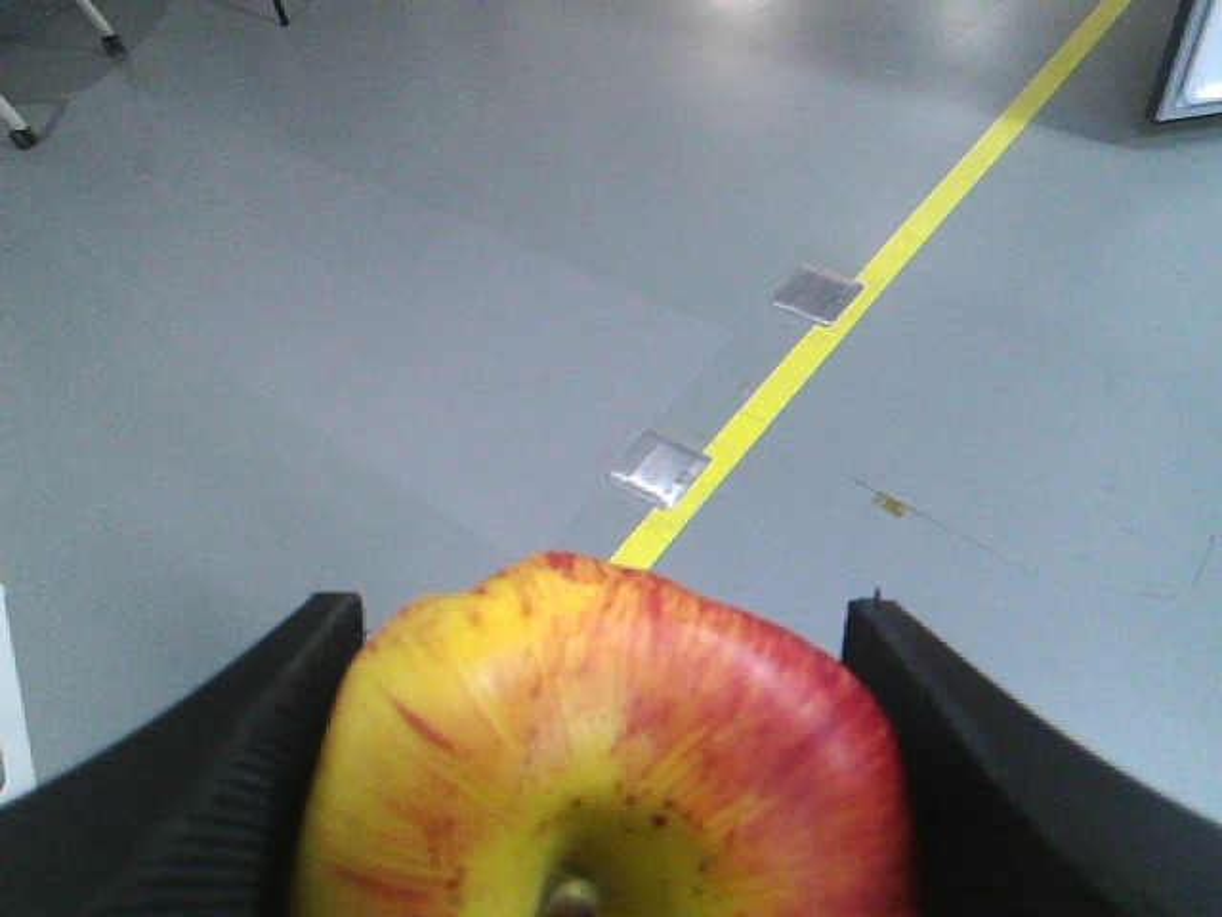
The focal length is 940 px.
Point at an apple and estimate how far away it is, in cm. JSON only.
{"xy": [579, 736], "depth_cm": 9.5}
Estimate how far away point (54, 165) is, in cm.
229.6
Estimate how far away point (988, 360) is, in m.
1.456
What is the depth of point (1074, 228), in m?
1.619
